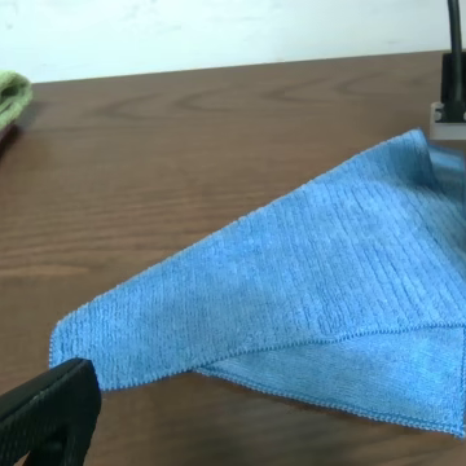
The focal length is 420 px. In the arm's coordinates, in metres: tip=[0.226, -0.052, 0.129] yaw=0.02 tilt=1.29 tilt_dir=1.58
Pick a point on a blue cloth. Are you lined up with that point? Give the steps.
Blue cloth: pixel (317, 306)
Where the gripper would land if lowered vertically: below the image
Gap right in the image ~ 0.025 m
Gap up in the image ~ 0.130 m
Image right, in the arm's axes = (cos(yaw), sin(yaw)) = (cos(0.02), sin(0.02)) = (1.000, 0.020)
Image up, in the arm's axes = (-sin(yaw), cos(yaw)) = (-0.020, 1.000)
Move = gap right * image right + gap up * image up = 0.025 * (1.000, 0.020) + 0.130 * (-0.020, 1.000) = (0.022, 0.131) m
Target = tip + move = (0.226, -0.052) + (0.022, 0.131) = (0.248, 0.079) m
Distance to move = sqrt(0.022**2 + 0.131**2) = 0.133 m
Lined up (within 0.02 m)? 0.133 >= 0.02, so no
